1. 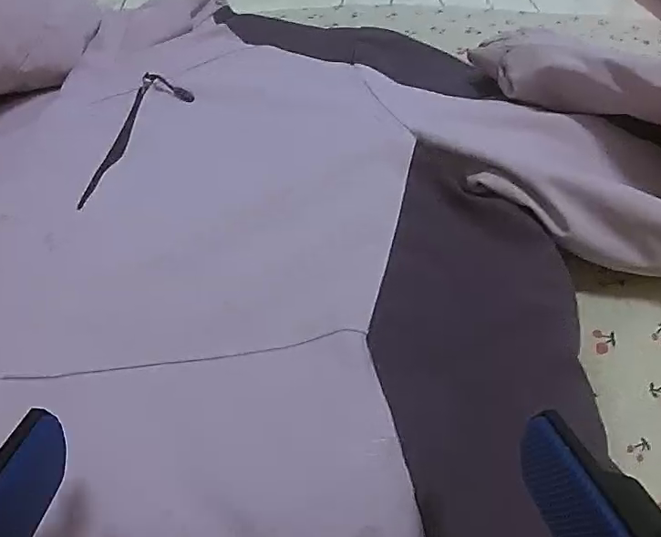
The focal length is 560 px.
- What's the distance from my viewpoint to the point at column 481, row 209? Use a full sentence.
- In camera coordinates, the point at column 481, row 209 has a depth of 10.0 inches.
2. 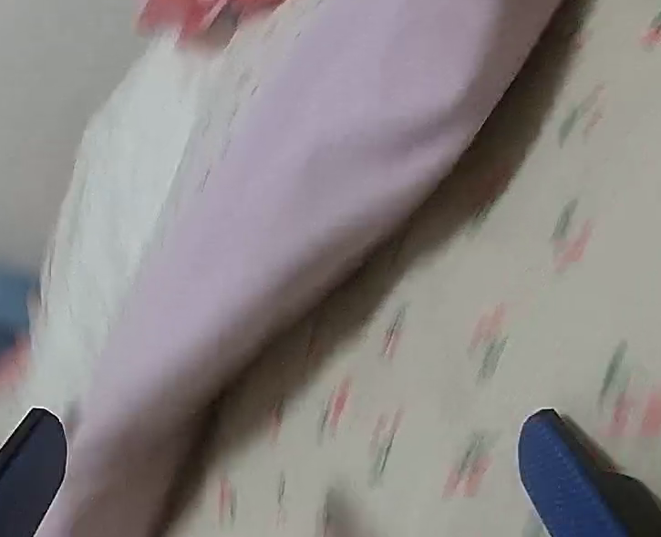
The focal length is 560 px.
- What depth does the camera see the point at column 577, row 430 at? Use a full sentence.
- In this image, the depth of the point at column 577, row 430 is roughly 4.1 inches.
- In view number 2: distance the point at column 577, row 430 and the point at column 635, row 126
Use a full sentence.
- The distance separating the point at column 577, row 430 and the point at column 635, row 126 is roughly 3.0 inches.
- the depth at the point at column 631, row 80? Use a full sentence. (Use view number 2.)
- Seen from the camera, the point at column 631, row 80 lies at a depth of 5.1 inches.
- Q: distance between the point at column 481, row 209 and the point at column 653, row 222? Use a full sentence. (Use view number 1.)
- The 3D distance between the point at column 481, row 209 and the point at column 653, row 222 comes to 3.3 inches.
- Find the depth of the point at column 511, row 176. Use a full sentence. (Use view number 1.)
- The point at column 511, row 176 has a depth from the camera of 9.9 inches.
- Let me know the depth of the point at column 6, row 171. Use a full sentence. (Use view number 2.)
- The distance between the lens and the point at column 6, row 171 is 38.5 inches.
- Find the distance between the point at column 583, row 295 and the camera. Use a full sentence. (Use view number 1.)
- The distance from the camera to the point at column 583, row 295 comes out to 10.4 inches.
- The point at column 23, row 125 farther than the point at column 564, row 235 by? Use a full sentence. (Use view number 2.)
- The depth of the point at column 23, row 125 minus the depth of the point at column 564, row 235 comes out to 32.6 inches.
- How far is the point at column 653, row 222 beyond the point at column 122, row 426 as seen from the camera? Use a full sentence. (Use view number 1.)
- Relative to the camera, the point at column 653, row 222 is deeper than the point at column 122, row 426 by 2.1 inches.
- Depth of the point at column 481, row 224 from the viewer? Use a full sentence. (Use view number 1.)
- The distance from the camera to the point at column 481, row 224 comes out to 9.9 inches.
